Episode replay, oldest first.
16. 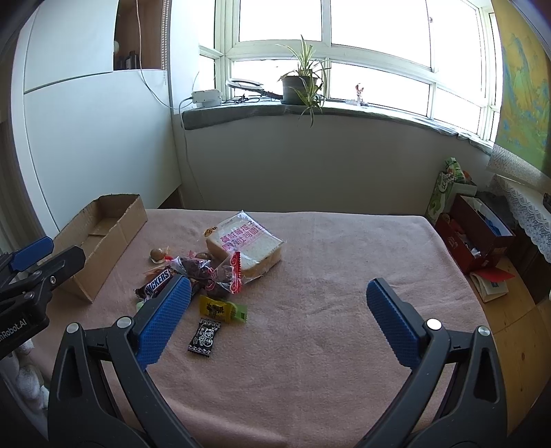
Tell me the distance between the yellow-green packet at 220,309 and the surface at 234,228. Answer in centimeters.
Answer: about 13.7 cm
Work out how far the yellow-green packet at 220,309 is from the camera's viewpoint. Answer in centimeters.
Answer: about 23.6 cm
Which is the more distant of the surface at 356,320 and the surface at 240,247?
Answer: the surface at 240,247
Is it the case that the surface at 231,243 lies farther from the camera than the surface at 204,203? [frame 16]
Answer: no
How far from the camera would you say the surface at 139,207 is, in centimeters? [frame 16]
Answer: about 38.9 cm
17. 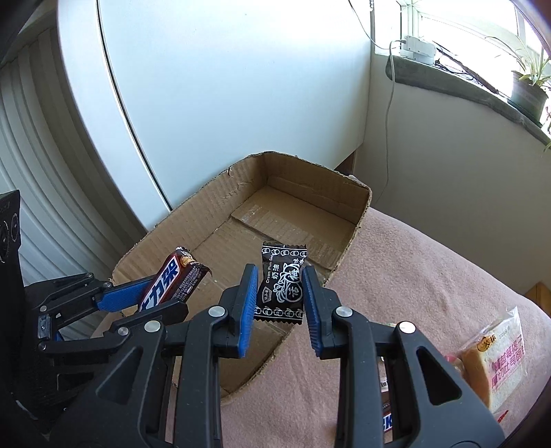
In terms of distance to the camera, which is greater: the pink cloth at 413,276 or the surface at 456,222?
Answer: the surface at 456,222
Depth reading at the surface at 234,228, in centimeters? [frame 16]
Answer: about 33.4 cm
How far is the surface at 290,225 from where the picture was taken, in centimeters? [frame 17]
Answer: about 26.4 cm
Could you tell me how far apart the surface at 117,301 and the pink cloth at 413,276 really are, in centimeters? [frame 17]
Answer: about 28.5 cm
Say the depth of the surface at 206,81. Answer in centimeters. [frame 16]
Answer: about 110.2 cm
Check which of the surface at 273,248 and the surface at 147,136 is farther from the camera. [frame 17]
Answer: the surface at 147,136
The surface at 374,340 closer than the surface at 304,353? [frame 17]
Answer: yes
